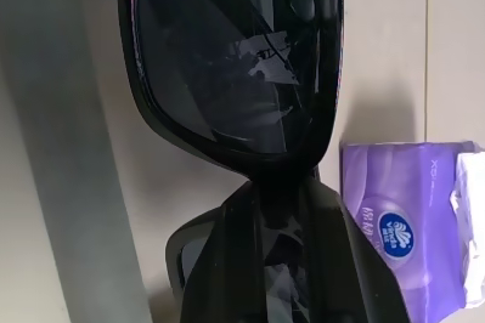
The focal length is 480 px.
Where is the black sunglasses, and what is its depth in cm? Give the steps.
Pixel: (232, 37)
Edges: (120, 29), (340, 29)
Size in the image = 340 - 120 = 220 px
Real size ≈ 5.2 cm
Distance from the camera = focal length · real size / size in the image = 480 · 5.2 / 220 = 11.3 cm
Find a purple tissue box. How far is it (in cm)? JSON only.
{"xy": [389, 213], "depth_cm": 30.6}
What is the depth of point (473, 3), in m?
0.546
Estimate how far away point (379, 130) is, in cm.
38.0
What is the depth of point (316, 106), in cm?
10.7
